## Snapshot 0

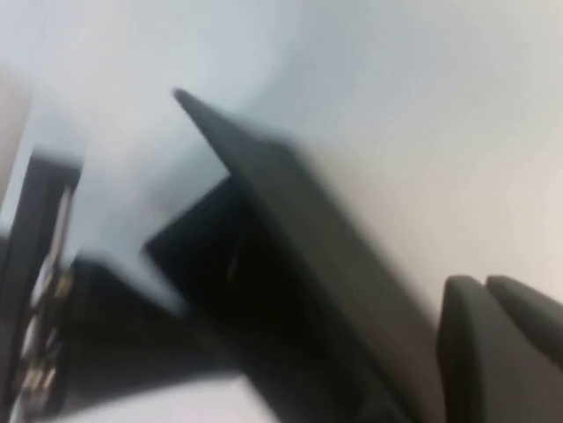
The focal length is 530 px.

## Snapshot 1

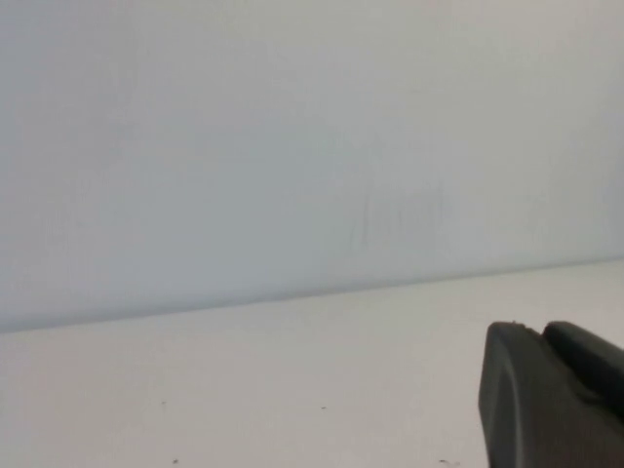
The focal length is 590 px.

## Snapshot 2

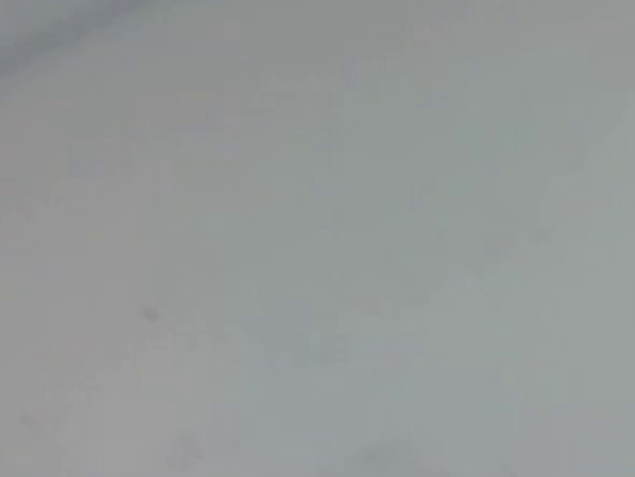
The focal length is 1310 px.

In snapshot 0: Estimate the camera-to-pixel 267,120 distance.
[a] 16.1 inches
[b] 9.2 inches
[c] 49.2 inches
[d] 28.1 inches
[b]
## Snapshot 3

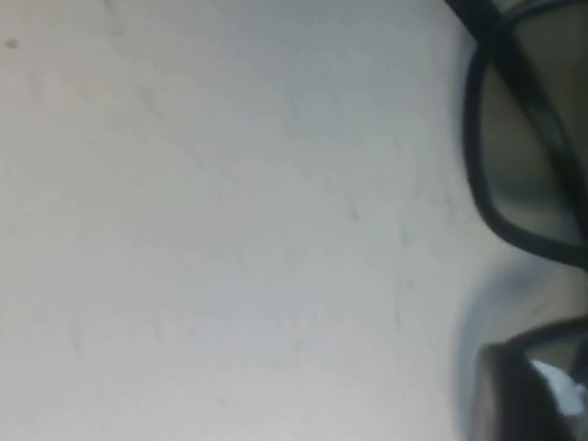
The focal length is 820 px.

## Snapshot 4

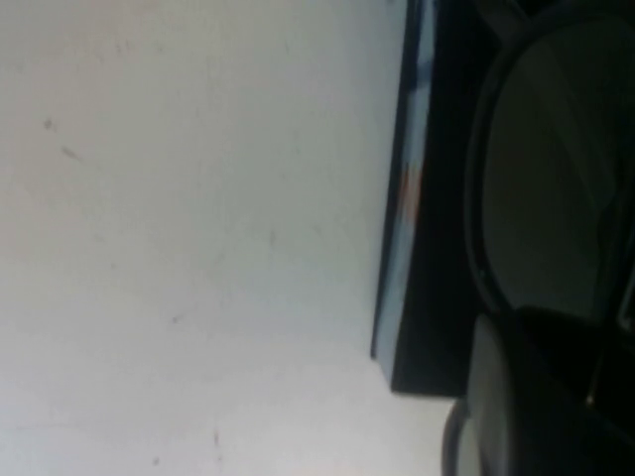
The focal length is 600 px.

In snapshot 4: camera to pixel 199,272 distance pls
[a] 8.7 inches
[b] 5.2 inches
[a]
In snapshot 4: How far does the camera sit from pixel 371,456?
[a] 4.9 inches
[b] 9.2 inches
[b]
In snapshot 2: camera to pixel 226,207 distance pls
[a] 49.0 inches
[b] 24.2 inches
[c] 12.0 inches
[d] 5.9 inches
[b]
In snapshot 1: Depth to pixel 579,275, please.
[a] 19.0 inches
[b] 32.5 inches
[b]
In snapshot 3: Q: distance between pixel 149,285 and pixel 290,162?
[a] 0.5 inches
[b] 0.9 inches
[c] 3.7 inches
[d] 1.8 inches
[d]
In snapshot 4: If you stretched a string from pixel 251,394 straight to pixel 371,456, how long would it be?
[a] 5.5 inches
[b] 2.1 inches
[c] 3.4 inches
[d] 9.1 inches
[b]
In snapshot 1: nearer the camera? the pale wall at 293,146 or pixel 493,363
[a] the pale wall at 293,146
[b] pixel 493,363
[b]
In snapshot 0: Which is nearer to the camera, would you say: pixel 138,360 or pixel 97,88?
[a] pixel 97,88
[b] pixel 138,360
[b]
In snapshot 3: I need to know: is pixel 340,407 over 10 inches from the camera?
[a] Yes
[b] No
[b]
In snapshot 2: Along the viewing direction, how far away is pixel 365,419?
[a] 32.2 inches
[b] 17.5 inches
[b]
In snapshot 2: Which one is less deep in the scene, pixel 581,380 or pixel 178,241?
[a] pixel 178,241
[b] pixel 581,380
[b]
